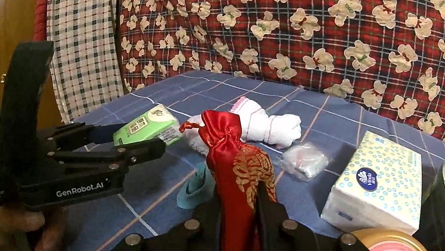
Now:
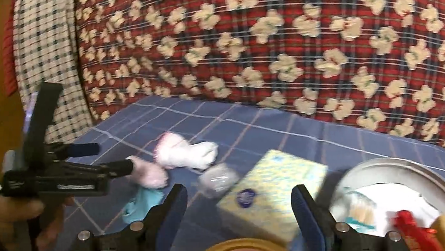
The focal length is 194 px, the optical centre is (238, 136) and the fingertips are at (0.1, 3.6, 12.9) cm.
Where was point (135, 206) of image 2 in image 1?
[202, 184]
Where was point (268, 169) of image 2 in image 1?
[376, 149]
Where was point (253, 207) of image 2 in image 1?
[377, 189]
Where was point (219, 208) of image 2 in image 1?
[337, 189]
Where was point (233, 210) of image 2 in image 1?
[357, 192]
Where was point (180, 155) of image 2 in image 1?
[260, 125]
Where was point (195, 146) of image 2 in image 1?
[279, 117]
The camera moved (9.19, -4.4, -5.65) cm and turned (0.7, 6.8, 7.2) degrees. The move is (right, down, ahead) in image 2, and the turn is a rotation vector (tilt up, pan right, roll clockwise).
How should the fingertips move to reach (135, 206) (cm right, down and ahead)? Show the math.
In image 1: (202, 184)
Lens distortion: too large to triangulate
Depth ≈ 22.4 cm
Right of the camera ≈ -13.9 cm
Down from the camera ≈ 9.5 cm
Offset = (right, down, depth) − fingertips = (-13.9, 9.5, 22.4) − (0.1, 3.6, 12.9) = (-14.0, 5.9, 9.5) cm
Would the fingertips close on that exact spot? no
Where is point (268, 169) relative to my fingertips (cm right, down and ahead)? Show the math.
In image 1: (376, 149)
Lens distortion: too large to triangulate
Depth ≈ 24.9 cm
Right of the camera = (x − centre x) × depth ÷ focal length = (268 − 238) × 24.9 ÷ 194 = 3.9 cm
Down from the camera = (y − centre y) × depth ÷ focal length = (169 − 136) × 24.9 ÷ 194 = 4.2 cm
Offset = (right, down, depth) − fingertips = (3.9, 4.2, 24.9) − (0.1, 3.6, 12.9) = (3.8, 0.6, 12.0) cm
Would the fingertips close on that exact spot? no
